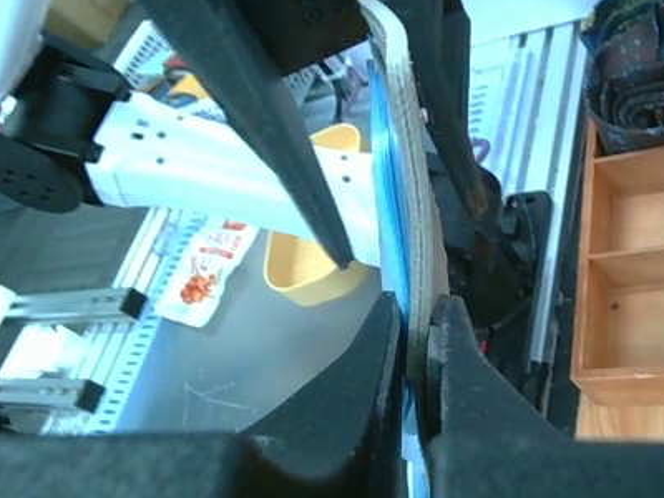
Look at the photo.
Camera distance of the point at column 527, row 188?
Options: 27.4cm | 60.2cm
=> 60.2cm
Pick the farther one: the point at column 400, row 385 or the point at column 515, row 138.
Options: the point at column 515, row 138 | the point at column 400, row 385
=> the point at column 515, row 138
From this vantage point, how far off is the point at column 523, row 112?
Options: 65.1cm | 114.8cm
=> 65.1cm
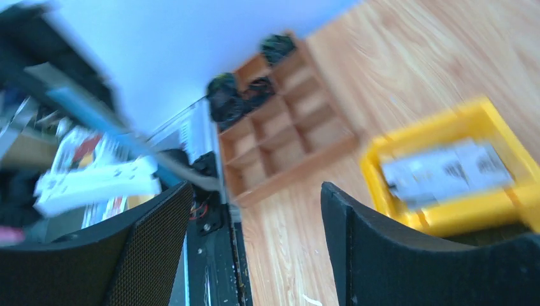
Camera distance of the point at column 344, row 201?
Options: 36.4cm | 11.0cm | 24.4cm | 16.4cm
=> 11.0cm
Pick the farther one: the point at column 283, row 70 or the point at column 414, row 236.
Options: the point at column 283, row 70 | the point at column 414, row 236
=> the point at column 283, row 70
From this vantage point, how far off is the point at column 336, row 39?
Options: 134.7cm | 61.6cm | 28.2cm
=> 61.6cm
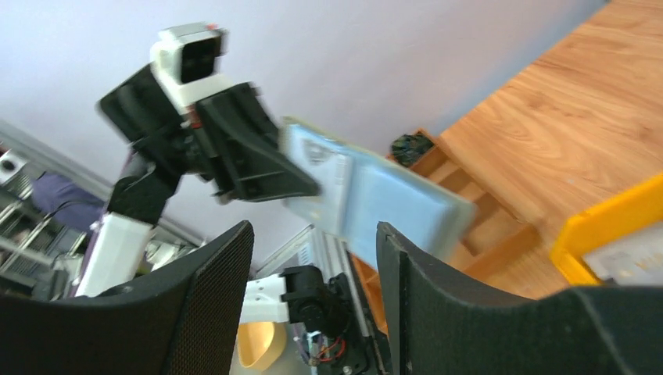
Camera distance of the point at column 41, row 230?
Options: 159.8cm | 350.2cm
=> 350.2cm
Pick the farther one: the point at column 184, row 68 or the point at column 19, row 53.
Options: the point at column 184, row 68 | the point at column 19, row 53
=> the point at column 19, row 53
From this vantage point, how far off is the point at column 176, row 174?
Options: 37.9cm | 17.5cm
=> 37.9cm
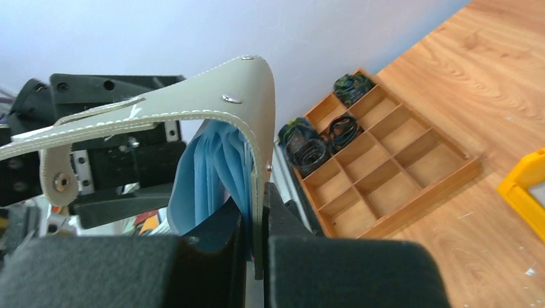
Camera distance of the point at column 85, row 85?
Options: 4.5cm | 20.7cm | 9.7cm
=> 20.7cm
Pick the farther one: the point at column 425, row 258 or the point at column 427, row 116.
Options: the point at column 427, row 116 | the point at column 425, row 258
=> the point at column 427, row 116
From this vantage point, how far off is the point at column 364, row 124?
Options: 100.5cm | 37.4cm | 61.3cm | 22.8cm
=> 61.3cm
